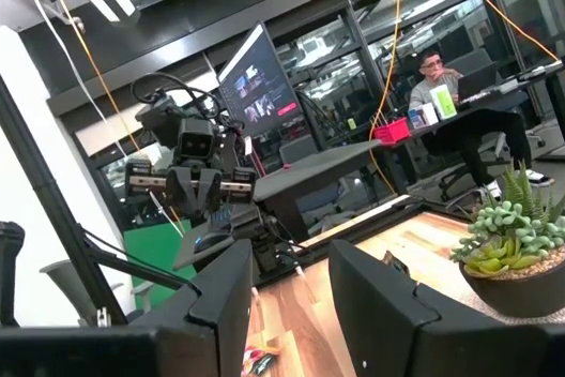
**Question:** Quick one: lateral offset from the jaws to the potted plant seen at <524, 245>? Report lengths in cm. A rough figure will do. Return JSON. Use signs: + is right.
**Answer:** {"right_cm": 24}

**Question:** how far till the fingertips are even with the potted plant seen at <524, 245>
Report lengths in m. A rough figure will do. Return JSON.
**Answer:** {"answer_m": 0.20}

